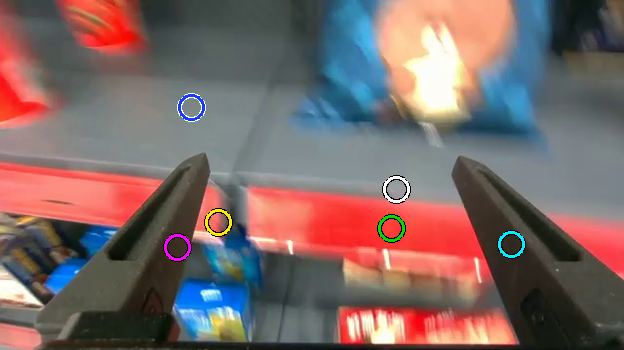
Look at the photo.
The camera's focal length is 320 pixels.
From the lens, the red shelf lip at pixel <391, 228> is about two hundred nine millimetres away.
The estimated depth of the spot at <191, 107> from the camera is two hundred eighty millimetres.
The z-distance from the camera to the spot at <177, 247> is ninety-three millimetres.
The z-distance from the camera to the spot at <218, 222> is two hundred thirty millimetres.
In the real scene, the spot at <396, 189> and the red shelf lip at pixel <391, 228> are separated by twenty-seven millimetres, point to point.
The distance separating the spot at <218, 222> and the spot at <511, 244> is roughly one hundred eighty-eight millimetres.
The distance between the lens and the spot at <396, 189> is two hundred five millimetres.
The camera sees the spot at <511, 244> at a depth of eighty-six millimetres.
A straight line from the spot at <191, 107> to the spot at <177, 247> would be two hundred fourteen millimetres long.
